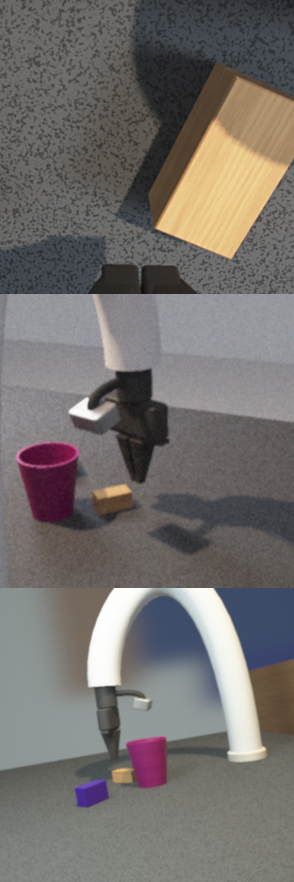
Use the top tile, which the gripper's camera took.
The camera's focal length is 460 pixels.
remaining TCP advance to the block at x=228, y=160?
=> Approx. 16 mm
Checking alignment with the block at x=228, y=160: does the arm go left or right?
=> Right
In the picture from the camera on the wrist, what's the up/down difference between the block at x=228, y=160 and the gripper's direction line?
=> Up: 31 mm
